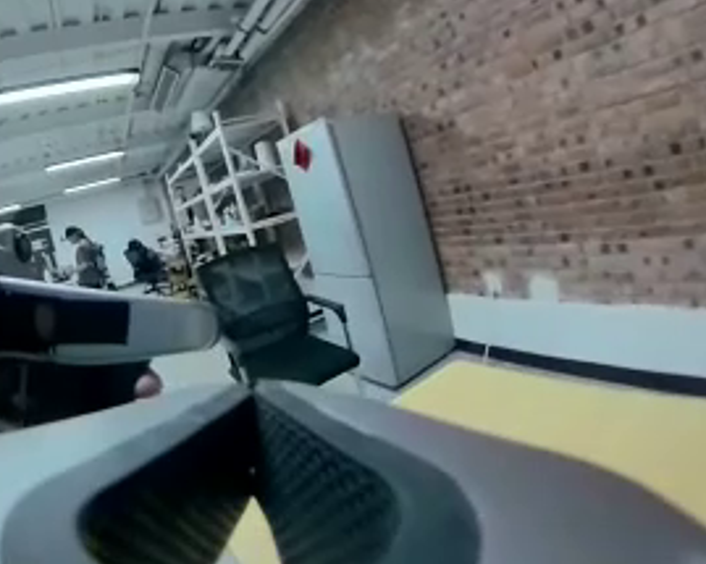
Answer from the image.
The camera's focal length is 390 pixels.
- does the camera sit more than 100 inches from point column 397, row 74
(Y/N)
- N.
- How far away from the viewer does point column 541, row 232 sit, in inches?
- 72.7 inches.
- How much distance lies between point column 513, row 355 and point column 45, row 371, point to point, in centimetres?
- 235.5 centimetres.
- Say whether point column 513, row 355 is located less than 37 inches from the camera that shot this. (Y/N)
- N.
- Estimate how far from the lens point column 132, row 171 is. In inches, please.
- 173.2 inches.
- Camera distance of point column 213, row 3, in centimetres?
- 248.1 centimetres.
